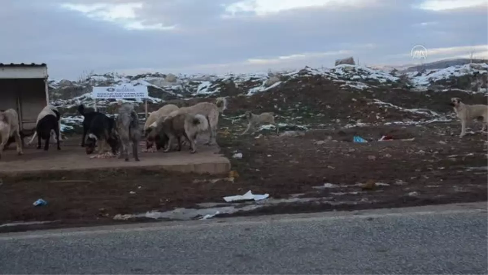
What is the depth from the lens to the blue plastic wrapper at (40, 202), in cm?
896.1
